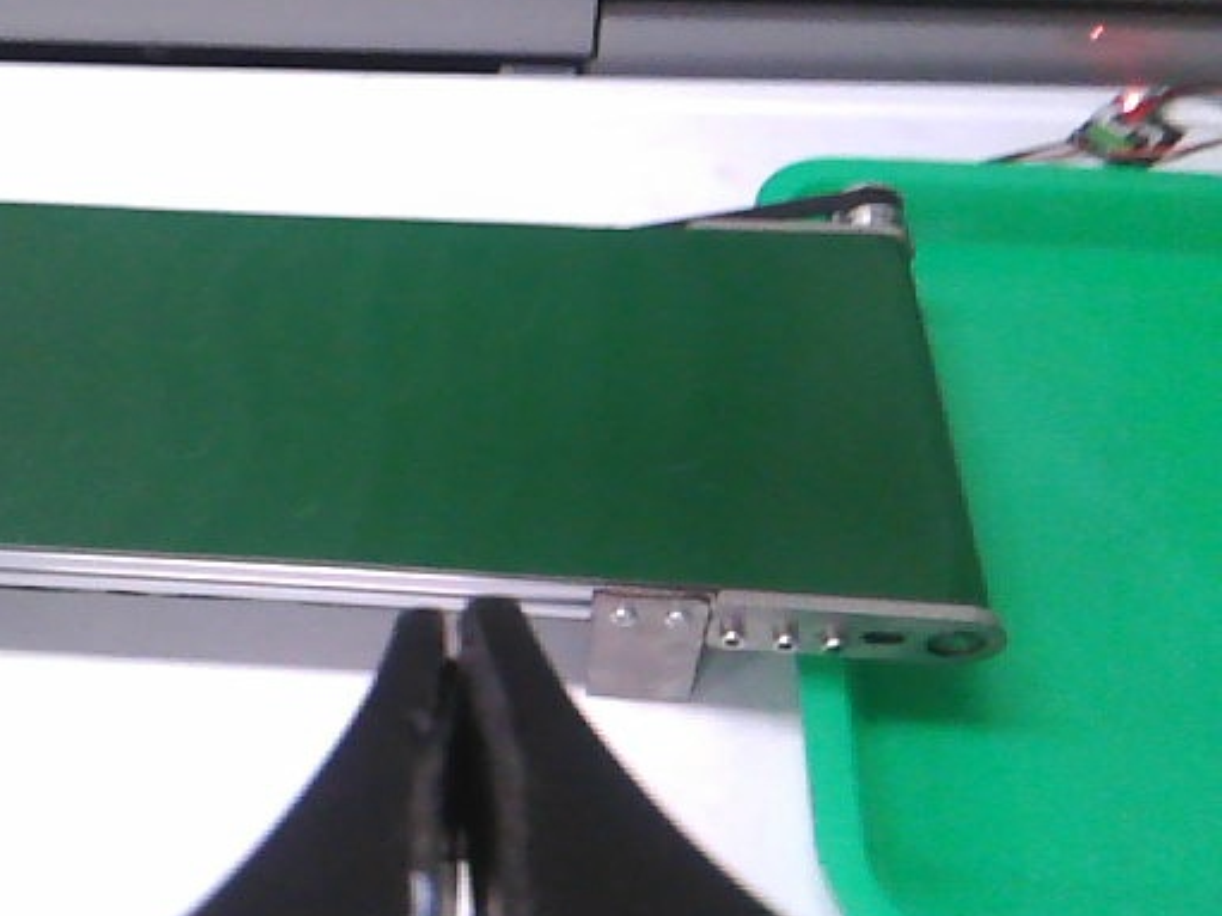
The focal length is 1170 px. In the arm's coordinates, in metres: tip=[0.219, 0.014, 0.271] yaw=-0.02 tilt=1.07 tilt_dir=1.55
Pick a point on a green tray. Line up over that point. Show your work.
Green tray: pixel (1053, 546)
Where the gripper would land: below the picture
Gap right in the picture ~ 0.205 m
Gap up in the picture ~ 0.173 m
Picture right, in the arm's axes = (cos(yaw), sin(yaw)) = (cos(-0.02), sin(-0.02)) = (1.000, -0.020)
Picture up, in the arm's axes = (-sin(yaw), cos(yaw)) = (0.020, 1.000)
Move = gap right * picture right + gap up * picture up = 0.205 * (1.000, -0.020) + 0.173 * (0.020, 1.000) = (0.208, 0.169) m
New position = tip + move = (0.219, 0.014) + (0.208, 0.169) = (0.427, 0.183) m
Distance to move = sqrt(0.208**2 + 0.169**2) = 0.268 m
Lined up before the move (within 0.02 m)? 0.268 >= 0.02, so no
